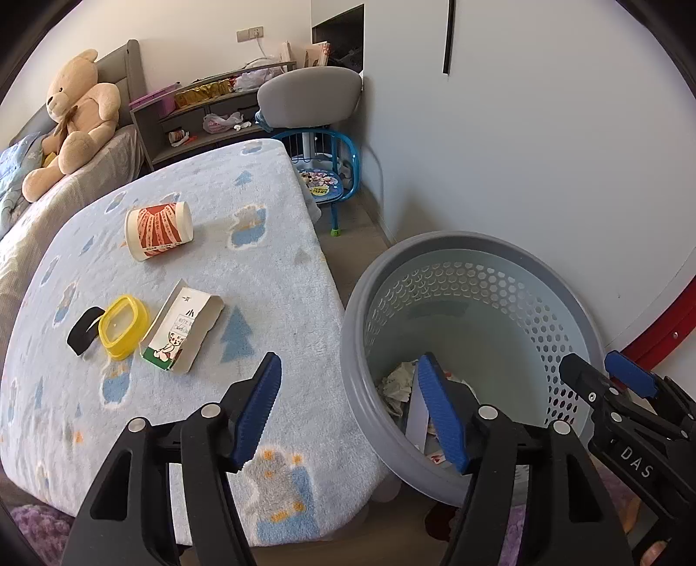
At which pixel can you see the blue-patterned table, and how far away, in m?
(270,270), 0.261 m

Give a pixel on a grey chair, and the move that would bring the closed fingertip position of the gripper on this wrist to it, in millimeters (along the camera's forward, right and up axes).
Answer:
(309,94), offset (539, -128, 684)

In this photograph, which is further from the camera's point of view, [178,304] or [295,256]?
[295,256]

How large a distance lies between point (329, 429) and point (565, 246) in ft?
1.19

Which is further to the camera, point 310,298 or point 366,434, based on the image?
point 310,298

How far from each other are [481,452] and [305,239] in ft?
0.88

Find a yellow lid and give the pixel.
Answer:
[122,327]

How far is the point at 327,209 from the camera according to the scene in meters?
1.04

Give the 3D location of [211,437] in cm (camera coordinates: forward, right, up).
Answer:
(6.3, -4.0, -4.1)

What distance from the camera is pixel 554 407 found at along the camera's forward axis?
0.21 m

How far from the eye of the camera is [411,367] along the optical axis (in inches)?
15.09

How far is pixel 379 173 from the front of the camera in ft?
2.78

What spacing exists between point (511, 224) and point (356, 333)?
350 millimetres

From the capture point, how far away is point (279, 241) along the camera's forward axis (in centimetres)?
28.7

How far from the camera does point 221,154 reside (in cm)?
47.1

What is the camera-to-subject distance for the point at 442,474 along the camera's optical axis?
0.399 ft

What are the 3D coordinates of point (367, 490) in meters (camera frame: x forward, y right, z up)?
(0.144, 0.012, -0.128)

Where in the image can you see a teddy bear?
(74,118)

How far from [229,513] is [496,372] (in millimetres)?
386

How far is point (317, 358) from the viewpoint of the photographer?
204mm

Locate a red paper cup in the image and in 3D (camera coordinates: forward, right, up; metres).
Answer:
(159, 231), at (0.247, -0.221, 0.077)

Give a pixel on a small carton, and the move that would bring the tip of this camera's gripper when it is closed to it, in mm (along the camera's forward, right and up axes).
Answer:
(183, 333), offset (56, -135, 5)
